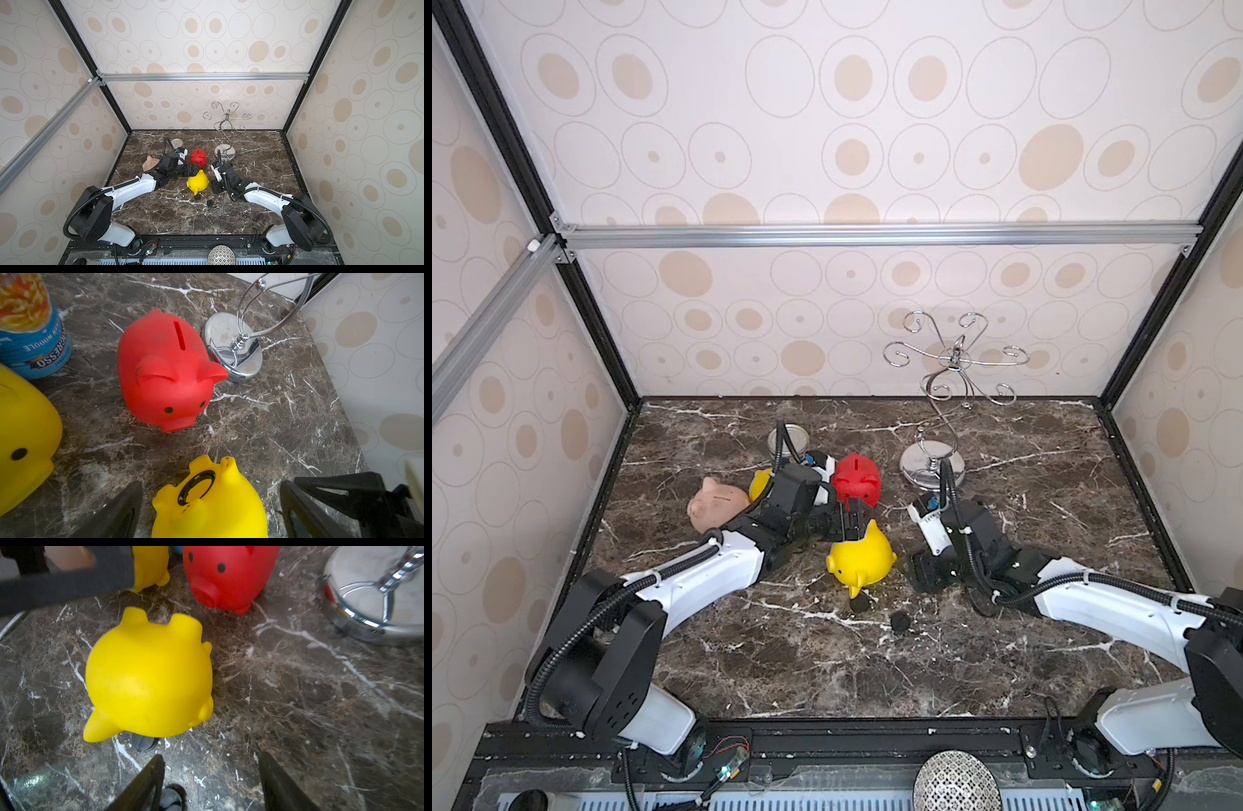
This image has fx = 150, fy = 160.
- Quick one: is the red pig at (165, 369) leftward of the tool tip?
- Yep.
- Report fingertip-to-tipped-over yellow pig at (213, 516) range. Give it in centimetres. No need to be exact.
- 4 cm.
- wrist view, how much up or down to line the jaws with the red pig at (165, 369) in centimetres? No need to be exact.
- Up by 6 cm.
